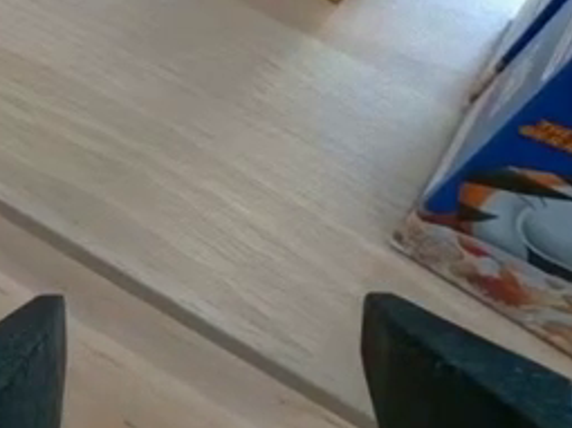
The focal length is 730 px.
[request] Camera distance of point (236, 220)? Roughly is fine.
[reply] approx. 18 centimetres
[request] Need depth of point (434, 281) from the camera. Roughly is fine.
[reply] approx. 19 centimetres
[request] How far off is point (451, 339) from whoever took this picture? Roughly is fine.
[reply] approx. 9 centimetres
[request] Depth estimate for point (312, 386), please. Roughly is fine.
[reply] approx. 17 centimetres
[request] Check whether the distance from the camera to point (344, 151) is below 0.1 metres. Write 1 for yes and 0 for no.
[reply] 0
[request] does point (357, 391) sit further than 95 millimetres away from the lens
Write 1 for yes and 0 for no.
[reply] 1
